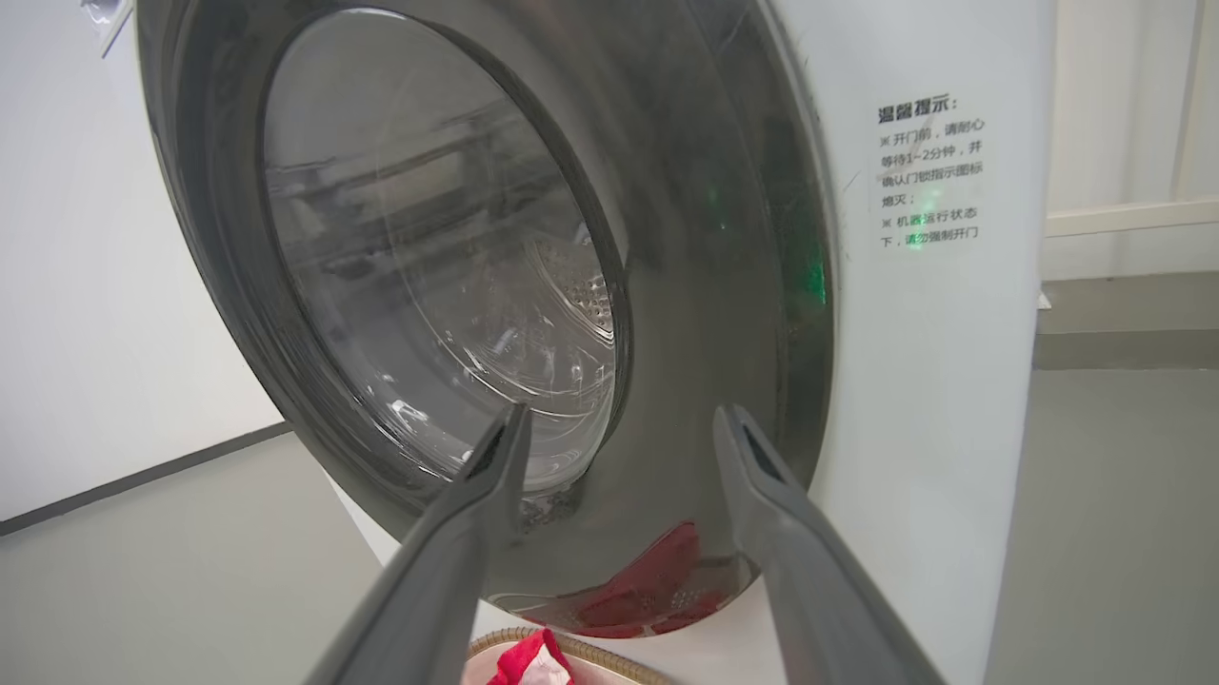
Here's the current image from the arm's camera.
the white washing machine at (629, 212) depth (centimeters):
17.3
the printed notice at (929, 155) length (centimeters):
5.0
